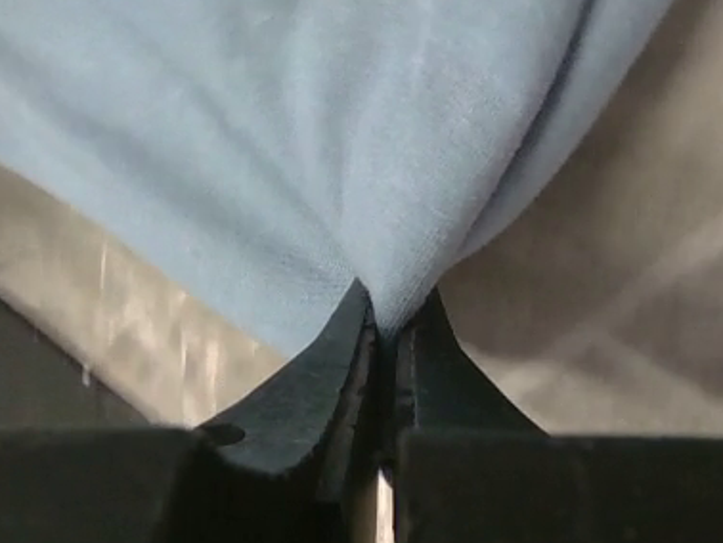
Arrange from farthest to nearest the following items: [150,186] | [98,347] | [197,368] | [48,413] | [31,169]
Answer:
[48,413]
[98,347]
[197,368]
[31,169]
[150,186]

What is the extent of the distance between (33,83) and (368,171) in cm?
11.7

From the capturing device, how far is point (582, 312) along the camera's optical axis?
0.493ft

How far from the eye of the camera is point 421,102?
5.08 inches

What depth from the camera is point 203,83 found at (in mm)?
171

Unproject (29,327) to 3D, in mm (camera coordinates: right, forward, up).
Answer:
(-145, 345, -24)

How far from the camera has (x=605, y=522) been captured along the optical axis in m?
0.031

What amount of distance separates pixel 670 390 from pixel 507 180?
0.186 feet

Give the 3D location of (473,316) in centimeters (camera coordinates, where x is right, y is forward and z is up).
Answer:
(2.5, 17.0, -1.0)

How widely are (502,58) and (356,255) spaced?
4.9 cm

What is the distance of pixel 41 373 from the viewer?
357mm

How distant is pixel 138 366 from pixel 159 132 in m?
0.134

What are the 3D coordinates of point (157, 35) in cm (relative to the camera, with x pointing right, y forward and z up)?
(-4.7, 17.4, 5.5)

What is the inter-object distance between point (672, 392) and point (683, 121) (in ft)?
0.189

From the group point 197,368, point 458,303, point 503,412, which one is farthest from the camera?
point 197,368

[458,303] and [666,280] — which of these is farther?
[458,303]

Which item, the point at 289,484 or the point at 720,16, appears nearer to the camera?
the point at 289,484

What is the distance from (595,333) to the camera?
151 millimetres

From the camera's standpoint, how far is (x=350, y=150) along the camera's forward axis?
0.481 ft

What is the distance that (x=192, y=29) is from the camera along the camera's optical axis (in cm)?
16.7

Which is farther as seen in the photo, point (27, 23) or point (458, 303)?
point (27, 23)

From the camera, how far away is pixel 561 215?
142 millimetres
